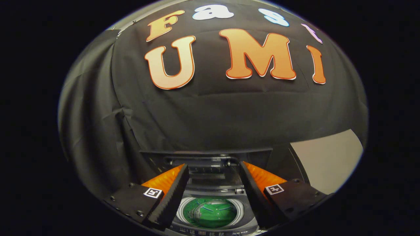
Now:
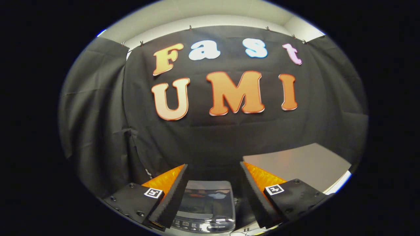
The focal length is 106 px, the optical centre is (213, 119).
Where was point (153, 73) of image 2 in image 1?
[147, 40]
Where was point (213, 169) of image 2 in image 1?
[229, 152]
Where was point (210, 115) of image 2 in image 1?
[227, 78]
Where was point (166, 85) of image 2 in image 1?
[162, 48]
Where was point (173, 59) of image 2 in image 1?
[172, 23]
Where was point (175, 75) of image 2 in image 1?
[175, 36]
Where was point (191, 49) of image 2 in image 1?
[195, 12]
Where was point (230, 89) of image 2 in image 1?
[253, 48]
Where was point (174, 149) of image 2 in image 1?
[179, 128]
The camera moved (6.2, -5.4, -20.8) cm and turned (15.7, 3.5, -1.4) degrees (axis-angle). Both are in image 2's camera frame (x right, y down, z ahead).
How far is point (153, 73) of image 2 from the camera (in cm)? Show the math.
Same point in image 1: (147, 40)
Lens distortion: too large to triangulate
Depth by eye ~ 71.5 cm
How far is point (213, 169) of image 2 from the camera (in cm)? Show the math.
Same point in image 1: (229, 152)
Lens distortion: too large to triangulate
Depth by eye ~ 77.6 cm
